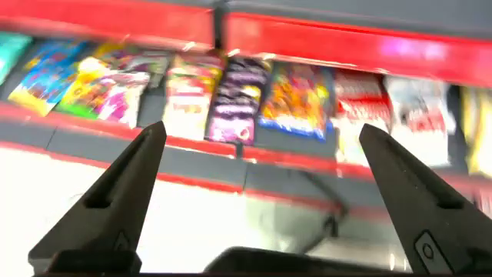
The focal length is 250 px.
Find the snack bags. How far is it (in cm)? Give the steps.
Pixel: (230, 100)
Endpoints: (213, 95), (259, 106)
Size in the image = √((259 - 213)² + (106 - 95)²) = 47 px
Actual size ≈ 12.3 cm
Distance = focal length × actual size / size in the image = 250 × 12.3 / 47 = 65.4 cm
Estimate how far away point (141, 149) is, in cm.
10.2
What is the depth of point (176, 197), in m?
1.061
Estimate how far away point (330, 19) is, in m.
0.229
